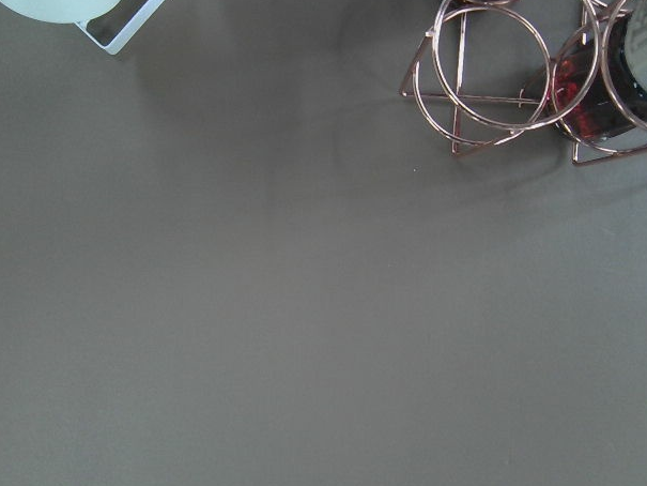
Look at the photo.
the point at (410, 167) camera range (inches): 14.7
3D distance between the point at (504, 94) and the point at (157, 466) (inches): 15.2
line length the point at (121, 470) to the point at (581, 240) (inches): 15.5
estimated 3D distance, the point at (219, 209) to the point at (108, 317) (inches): 4.6
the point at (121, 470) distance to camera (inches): 15.0
